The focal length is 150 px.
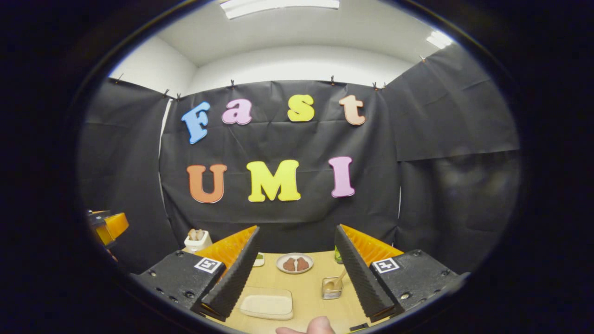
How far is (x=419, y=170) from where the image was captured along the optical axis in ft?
2.442

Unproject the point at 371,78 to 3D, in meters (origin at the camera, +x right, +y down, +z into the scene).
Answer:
(0.858, -1.213, 1.256)

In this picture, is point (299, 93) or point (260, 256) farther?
point (299, 93)

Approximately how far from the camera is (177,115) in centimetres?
80.8

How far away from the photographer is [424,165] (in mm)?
703

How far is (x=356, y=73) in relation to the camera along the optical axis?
1262mm

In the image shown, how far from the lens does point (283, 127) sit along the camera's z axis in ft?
3.224

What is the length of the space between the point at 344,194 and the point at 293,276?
663mm

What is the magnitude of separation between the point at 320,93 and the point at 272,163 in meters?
0.734

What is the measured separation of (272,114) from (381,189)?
0.994 m

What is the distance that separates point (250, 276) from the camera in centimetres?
52.1

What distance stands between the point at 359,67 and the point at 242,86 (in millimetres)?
1427

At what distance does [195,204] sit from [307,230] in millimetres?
823

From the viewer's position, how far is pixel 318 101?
1021mm

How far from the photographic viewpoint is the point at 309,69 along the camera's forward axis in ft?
3.977

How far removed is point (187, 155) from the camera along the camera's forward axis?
0.857m

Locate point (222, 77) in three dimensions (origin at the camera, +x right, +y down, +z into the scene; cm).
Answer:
(-81.7, -113.2, 114.1)

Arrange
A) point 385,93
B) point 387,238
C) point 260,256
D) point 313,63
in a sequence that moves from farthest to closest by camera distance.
point 313,63, point 385,93, point 387,238, point 260,256

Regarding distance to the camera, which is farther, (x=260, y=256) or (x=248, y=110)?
(x=248, y=110)

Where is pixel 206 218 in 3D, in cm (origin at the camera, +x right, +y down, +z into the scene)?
(-64.8, 39.1, 86.0)

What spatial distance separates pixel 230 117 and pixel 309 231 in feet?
3.537

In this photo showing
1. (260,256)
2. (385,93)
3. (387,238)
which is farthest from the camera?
(385,93)

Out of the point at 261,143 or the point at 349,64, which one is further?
the point at 349,64
